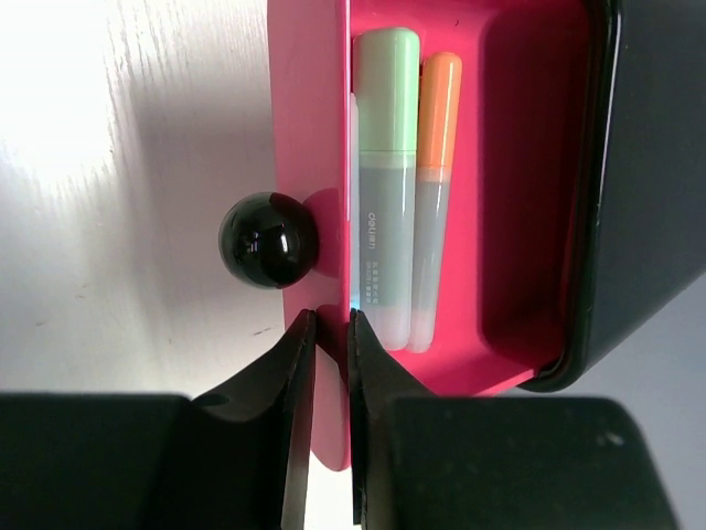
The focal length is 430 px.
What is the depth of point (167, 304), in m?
0.262
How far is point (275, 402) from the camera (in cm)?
7.2
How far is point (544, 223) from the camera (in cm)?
24.3
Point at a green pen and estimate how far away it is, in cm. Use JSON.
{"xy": [386, 54], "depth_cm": 14.8}
